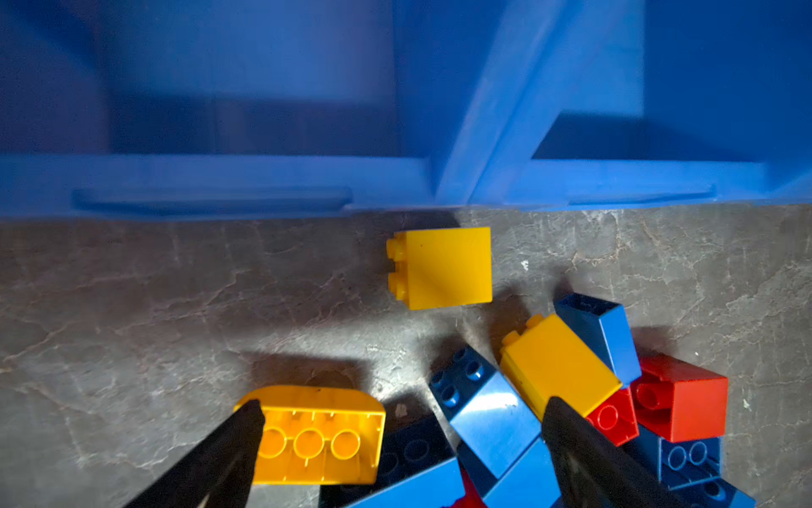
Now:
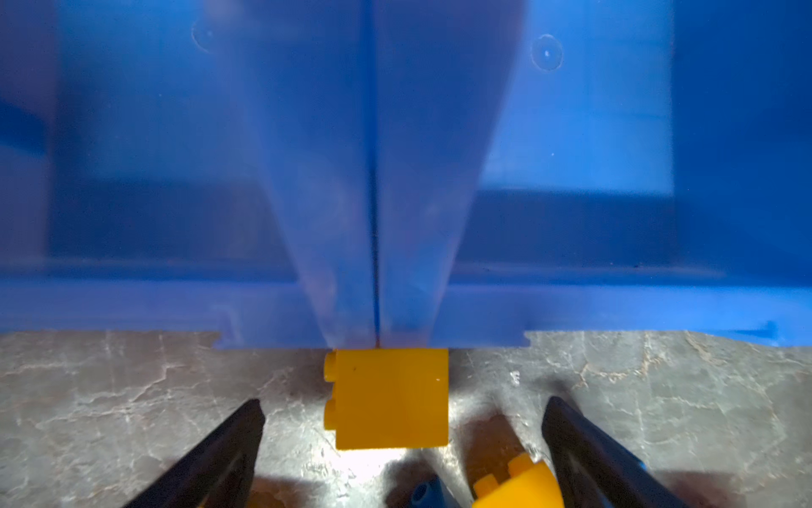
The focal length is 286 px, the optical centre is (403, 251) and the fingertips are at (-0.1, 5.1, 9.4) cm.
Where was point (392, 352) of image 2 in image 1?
[451, 231]
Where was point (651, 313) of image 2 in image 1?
[637, 183]
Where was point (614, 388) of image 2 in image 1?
[595, 270]
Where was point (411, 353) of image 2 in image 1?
[466, 231]
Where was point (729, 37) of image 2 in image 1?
out of view
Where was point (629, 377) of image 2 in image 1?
[606, 261]
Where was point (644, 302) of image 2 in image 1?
[635, 173]
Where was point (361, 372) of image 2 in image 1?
[427, 247]
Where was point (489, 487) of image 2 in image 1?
[513, 338]
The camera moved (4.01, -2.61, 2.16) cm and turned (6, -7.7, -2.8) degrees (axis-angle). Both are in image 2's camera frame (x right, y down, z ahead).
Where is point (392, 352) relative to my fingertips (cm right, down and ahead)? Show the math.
In image 1: (451, 231)
Lens distortion: small
Corrected for the turn = (451, 231) rotated by (-6, 7.7, 2.8) degrees = (492, 264)
Shift in x = 492 - 392 = 100 px
Pixels from centre = 492 - 403 = 89 px
Depth = (focal length * move right - pixels from centre * move ahead) / shift = (286 * 4.01 - 89 * 2.16) / 100 = (1146.86 - 192.24) / 100 = 954.62 / 100 = 9.5 cm
Right of the camera ≈ -0.3 cm
Down from the camera ≈ 3.2 cm
From the fingertips = (right, down, depth) - fingertips = (-0.3, 3.2, 9.5) - (-0.1, 5.1, 9.4) = (-0.2, -1.9, 0.1) cm
Between the fingers? maybe
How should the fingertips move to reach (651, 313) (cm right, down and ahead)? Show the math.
In image 1: (637, 183)
Lens distortion: small, but non-square pixels can throw off triangulation
Estimated depth ≈ 8.0 cm
Right of the camera = (x - centre x) * depth / focal length = (651 - 403) * 8.0 / 286 = 6.9 cm
Down from the camera = (y - centre y) * depth / focal length = (313 - 251) * 8.0 / 286 = 1.7 cm
From the fingertips = (right, down, depth) - fingertips = (6.9, 1.7, 8.0) - (-0.1, 5.1, 9.4) = (7.0, -3.4, -1.4) cm
Between the fingers? no
